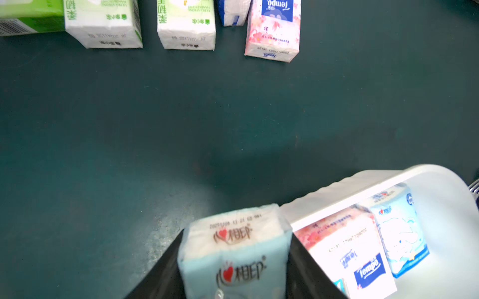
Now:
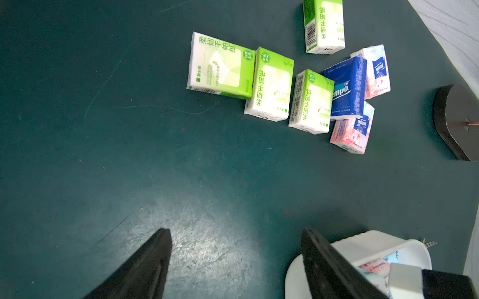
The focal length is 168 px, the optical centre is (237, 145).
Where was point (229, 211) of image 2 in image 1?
[100, 184]
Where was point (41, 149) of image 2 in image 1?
out of view
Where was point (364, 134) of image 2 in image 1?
[289, 19]
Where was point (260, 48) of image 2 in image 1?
out of view
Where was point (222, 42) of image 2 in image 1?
out of view
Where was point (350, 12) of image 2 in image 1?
out of view
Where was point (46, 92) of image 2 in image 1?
out of view
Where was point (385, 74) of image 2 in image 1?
out of view
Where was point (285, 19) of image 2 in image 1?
out of view
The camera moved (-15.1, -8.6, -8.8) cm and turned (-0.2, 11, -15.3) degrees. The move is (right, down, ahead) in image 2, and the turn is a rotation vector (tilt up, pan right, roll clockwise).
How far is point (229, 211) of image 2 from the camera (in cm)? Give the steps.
Match in image 1: (100, 184)
Lens distortion: small
With the camera's turn undone = (100, 184) rotated by (0.2, -11, 15.3) degrees = (28, 141)
Shift in x = 28 − 229 = -201 px
Pixels from centre = 28 − 237 = -209 px
Depth = (focal length × move right − pixels from centre × move ahead) ÷ shift = (168 × (-15.1) − (-209) × (-8.8)) ÷ (-201) = (-2536.8 − 1839.2) ÷ (-201) = -4376 ÷ (-201) = 21.8 cm
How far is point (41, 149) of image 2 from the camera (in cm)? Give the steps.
Match in image 1: out of view, so can't triangulate
Depth ≈ 15.6 cm
